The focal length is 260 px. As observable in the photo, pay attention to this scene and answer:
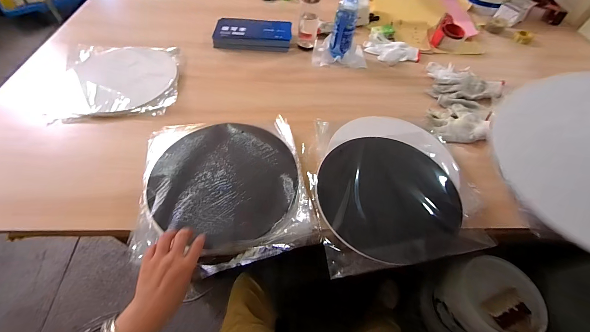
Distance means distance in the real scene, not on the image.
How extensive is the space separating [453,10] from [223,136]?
1.133 metres

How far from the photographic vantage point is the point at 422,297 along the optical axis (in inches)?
39.05

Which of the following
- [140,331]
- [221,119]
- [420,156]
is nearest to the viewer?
[140,331]

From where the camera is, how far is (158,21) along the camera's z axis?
3.915 ft

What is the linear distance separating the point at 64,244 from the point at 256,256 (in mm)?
1241

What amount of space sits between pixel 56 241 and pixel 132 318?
4.023 feet

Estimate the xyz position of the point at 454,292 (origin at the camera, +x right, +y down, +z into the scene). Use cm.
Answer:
(50.4, 40.0, 81.5)

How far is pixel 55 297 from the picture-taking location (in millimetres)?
1077

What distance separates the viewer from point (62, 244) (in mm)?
1172

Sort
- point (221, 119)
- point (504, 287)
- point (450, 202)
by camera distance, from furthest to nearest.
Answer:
point (504, 287) > point (221, 119) > point (450, 202)

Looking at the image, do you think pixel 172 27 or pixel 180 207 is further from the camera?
pixel 172 27

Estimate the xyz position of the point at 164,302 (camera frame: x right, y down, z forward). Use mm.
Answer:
(-178, 185, 351)

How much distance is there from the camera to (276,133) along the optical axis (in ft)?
2.008

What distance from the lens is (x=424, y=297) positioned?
98.5 cm

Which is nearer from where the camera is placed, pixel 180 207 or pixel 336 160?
pixel 180 207

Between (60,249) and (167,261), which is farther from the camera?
(60,249)

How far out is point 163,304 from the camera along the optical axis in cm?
35.0

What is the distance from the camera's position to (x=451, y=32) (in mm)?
937

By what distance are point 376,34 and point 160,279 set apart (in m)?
0.987

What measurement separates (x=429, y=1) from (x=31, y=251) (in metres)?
2.078

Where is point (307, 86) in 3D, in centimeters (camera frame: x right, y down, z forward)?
(4.0, -25.6, 82.8)

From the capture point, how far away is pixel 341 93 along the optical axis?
83.5 centimetres

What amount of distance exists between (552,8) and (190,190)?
1.613 metres
